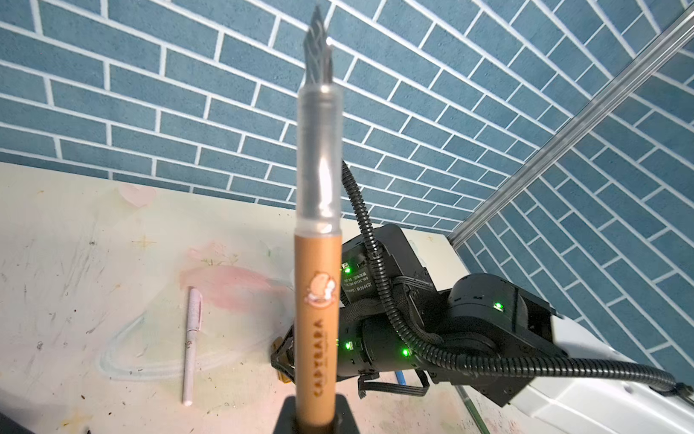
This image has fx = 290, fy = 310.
Operator: Estimate how far from the lens the gold-brown pen @ <315, 316> is. Measure in cm.
Robot: 6.4
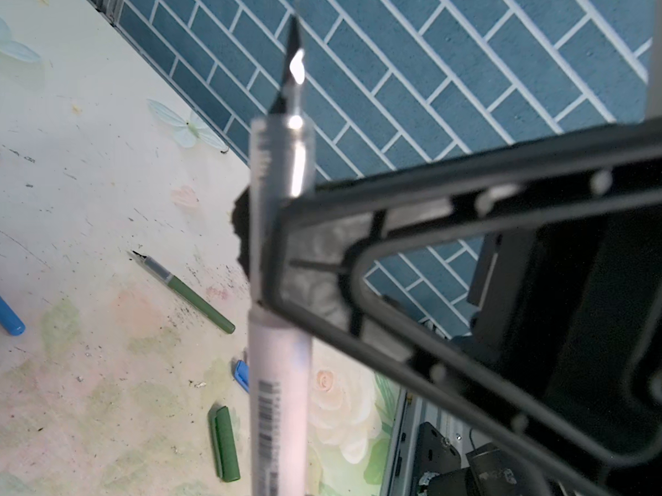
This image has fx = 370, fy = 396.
Operator: Estimate how far from the lens the green cap @ <224, 441> is. Measure in cm.
Robot: 28.9
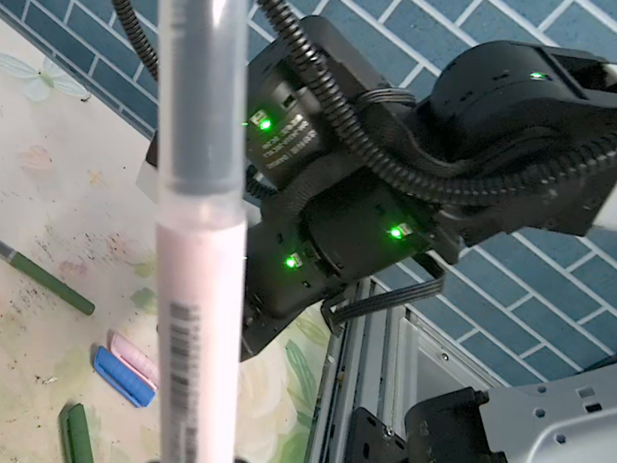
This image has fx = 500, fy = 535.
Operator: Estimate how far from the lens the surface at <199, 440> is. Measure in cm.
Robot: 7.3
